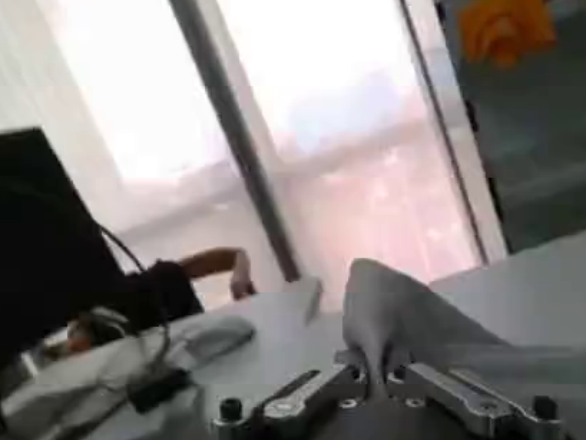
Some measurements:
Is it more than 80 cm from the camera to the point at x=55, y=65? Yes
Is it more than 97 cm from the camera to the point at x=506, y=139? Yes
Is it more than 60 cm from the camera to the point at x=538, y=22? Yes
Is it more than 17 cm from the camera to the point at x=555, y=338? Yes
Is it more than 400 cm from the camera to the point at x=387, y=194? No
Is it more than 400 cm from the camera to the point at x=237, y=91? No
